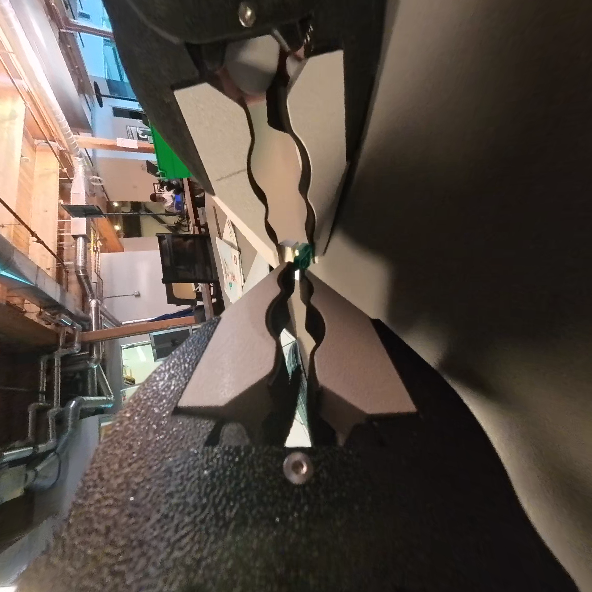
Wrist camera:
### Tell me the distance from the viewpoint to the grey table @ (x=480, y=192).
approximately 7.8 centimeters

### Estimate how far from the lens the white brick @ (x=288, y=248) is.
approximately 14.7 centimeters

### How far back from the spot at (x=334, y=197) is the spot at (x=102, y=371) along the optical axis?
approximately 469.9 centimeters

### Quick one: the spot at (x=380, y=67) nearer the lens than the spot at (x=568, y=438)?
nope

### Quick one: depth of the spot at (x=366, y=417)?
approximately 6.3 centimeters

### Is the spot at (x=58, y=475) less than 570 centimeters from the camera?
yep

